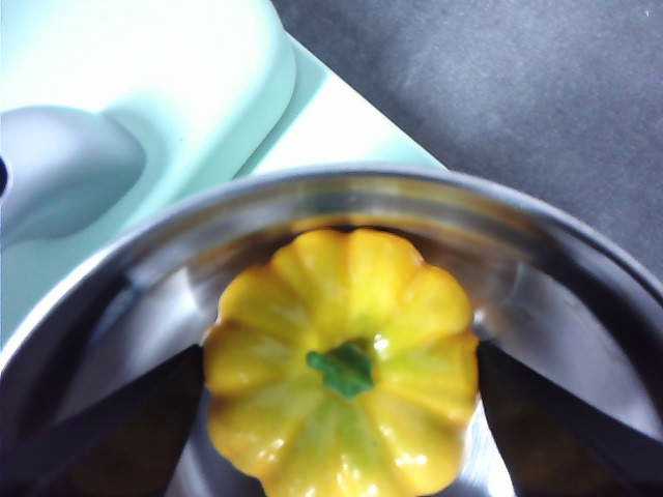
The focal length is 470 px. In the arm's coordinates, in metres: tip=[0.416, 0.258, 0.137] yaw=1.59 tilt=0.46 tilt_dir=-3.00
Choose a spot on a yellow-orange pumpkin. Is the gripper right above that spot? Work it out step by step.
Yellow-orange pumpkin: at (342, 362)
Spot straight below the gripper: (343, 359)
Offset right in the picture ≈ 0.001 m
Offset up in the picture ≈ 0.003 m
Picture right, in the arm's axes = (cos(yaw), sin(yaw)) = (cos(1.59), sin(1.59)) = (-0.019, 1.000)
Picture up, in the arm's axes = (-sin(yaw), cos(yaw)) = (-1.000, -0.019)
Move = offset right × picture right + offset up × picture up = 0.001 × (-0.019, 1.000) + 0.003 × (-1.000, -0.019) = (-0.003, 0.001) m
Goal = tip + move = (0.416, 0.258) + (-0.003, 0.001) = (0.413, 0.259) m
Distance to move = √((-0.003)² + 0.001²) = 0.003 m
Lined up (within 0.02 m)? 0.003 < 0.02, so yes
